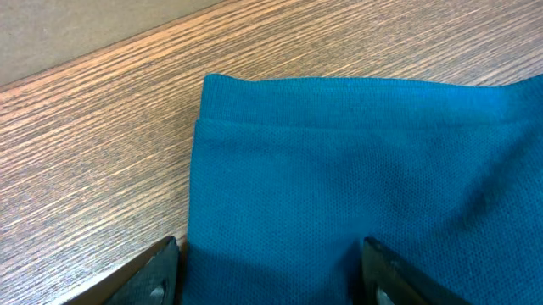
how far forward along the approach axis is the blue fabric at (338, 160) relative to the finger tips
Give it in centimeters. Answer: That'd be 2.8 cm.
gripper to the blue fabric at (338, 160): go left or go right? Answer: Right for the blue fabric at (338, 160).
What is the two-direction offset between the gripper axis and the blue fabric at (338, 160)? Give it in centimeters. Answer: It's 2.8 cm right and 2.0 cm up.
